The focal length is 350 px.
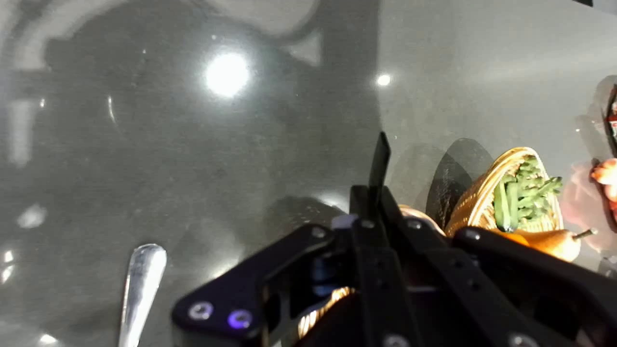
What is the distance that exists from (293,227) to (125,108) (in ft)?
0.46

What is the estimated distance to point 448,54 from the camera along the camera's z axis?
0.39 metres

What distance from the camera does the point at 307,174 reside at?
281mm

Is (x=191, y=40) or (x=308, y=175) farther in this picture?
(x=308, y=175)

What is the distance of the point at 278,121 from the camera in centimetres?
27.0

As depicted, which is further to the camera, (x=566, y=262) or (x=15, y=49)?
(x=15, y=49)

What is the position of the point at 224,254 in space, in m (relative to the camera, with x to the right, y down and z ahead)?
(-0.058, 0.056, 0.243)

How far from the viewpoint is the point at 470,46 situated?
0.41 meters

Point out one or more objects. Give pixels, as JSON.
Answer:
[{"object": "dark spoon handle", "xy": [380, 162]}]

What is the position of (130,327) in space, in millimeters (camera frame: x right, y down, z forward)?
(-105, 91, 209)

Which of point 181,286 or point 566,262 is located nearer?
point 566,262

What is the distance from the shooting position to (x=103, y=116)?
20.8 cm

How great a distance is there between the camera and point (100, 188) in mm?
206

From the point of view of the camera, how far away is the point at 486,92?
1.403 ft

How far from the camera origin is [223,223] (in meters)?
0.24

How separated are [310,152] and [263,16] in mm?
109

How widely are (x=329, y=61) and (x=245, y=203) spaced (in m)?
0.14

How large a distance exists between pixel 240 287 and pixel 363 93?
0.26 meters
